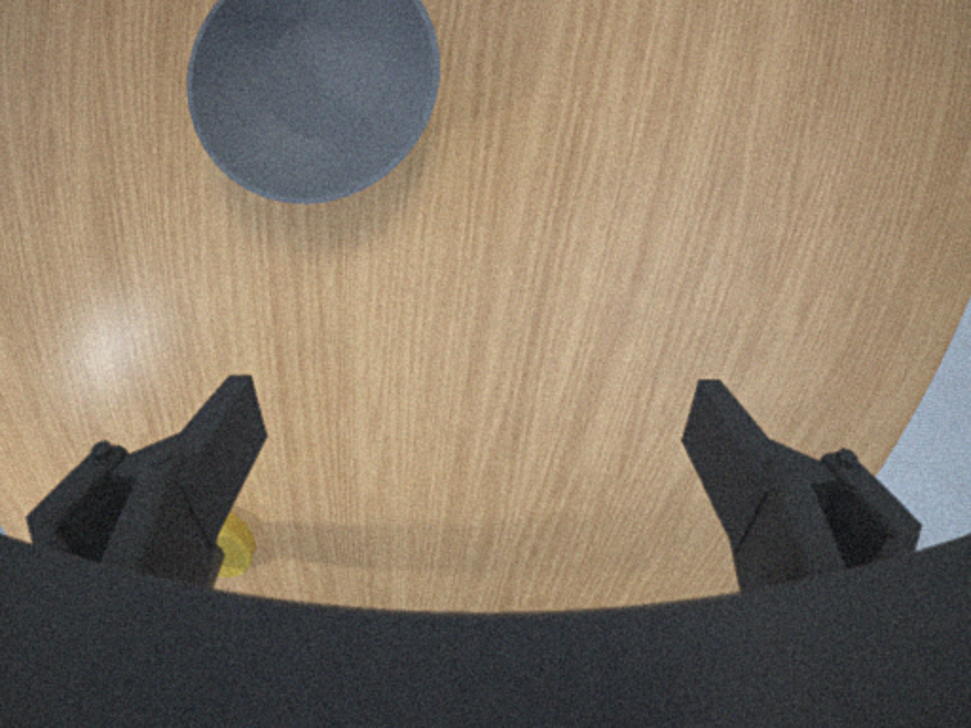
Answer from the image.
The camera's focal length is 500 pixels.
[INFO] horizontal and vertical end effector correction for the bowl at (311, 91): left 8 centimeters, then up 7 centimeters
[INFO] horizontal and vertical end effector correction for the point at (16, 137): left 30 centimeters, then up 9 centimeters
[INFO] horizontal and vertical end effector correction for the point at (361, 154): left 6 centimeters, then up 4 centimeters
